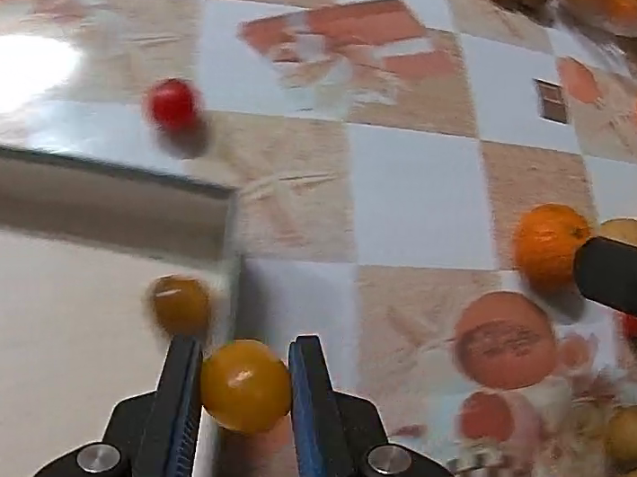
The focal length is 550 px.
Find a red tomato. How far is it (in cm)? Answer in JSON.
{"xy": [173, 110], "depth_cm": 20.9}
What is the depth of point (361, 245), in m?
0.213
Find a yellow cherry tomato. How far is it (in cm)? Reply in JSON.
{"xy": [243, 381], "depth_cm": 11.0}
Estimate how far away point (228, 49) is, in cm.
24.1
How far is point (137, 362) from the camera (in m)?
0.182
